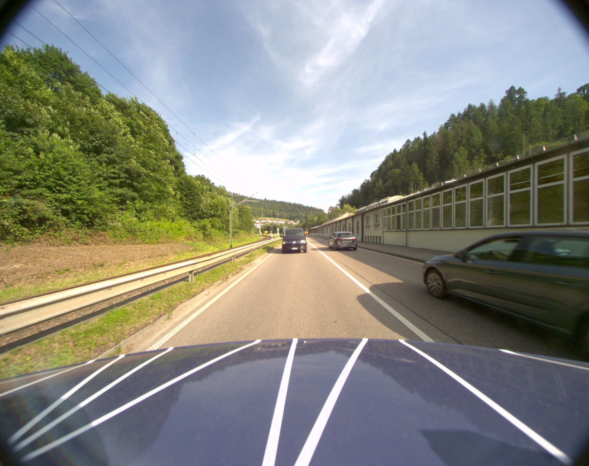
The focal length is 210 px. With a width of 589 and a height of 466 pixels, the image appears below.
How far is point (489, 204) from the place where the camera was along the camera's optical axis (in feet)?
32.2

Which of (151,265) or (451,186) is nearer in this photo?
(451,186)

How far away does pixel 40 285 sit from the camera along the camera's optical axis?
27.9 feet

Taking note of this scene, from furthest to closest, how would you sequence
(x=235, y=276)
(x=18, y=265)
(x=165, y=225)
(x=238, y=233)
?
(x=238, y=233)
(x=165, y=225)
(x=18, y=265)
(x=235, y=276)

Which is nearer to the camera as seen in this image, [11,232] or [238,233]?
[11,232]

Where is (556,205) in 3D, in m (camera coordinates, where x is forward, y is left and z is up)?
(7.22, -9.11, 1.05)

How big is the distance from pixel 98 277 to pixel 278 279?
982 centimetres

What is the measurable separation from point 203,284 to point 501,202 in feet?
43.8

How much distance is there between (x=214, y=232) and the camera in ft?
130

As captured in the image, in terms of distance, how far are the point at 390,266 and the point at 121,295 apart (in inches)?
356

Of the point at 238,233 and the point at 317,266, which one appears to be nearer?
the point at 317,266

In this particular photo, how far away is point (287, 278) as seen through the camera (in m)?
7.70

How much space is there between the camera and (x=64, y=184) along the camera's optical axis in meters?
13.0

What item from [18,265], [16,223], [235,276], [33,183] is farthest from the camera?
[33,183]

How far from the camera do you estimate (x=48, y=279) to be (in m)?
9.07

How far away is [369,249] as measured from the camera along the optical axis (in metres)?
16.4

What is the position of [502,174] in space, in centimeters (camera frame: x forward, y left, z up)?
(904, -904, 264)

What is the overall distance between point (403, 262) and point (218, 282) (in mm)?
8526

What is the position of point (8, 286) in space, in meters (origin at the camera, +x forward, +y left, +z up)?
(7.82, 10.87, -1.93)

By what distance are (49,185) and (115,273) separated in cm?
718

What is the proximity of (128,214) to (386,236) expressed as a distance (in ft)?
84.9

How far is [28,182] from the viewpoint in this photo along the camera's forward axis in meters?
11.2

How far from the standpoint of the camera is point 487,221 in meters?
9.79
